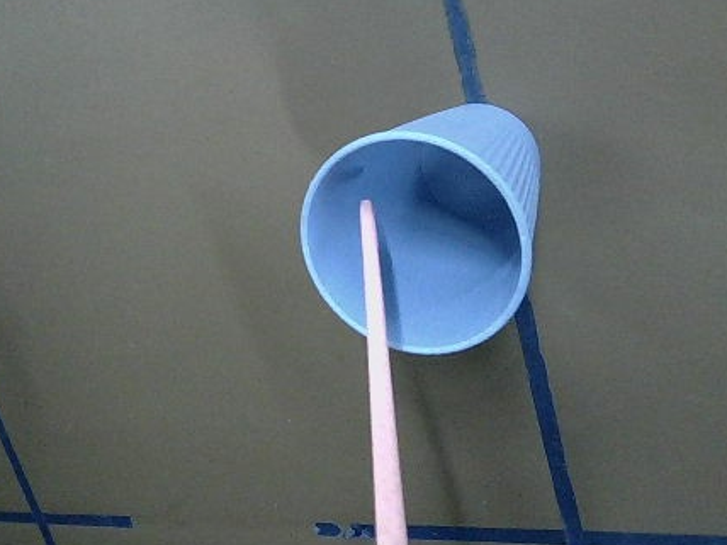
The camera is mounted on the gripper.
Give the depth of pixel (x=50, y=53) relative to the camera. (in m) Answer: The depth is 0.432 m.
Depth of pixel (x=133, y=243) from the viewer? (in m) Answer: 0.464 m or so.
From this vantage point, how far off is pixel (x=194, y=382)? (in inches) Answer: 19.2 in from the camera.
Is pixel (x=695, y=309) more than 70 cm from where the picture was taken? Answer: no
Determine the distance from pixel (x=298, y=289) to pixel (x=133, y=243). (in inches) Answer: My estimate is 4.3 in.
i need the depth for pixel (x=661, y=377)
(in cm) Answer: 37.8 cm from the camera.
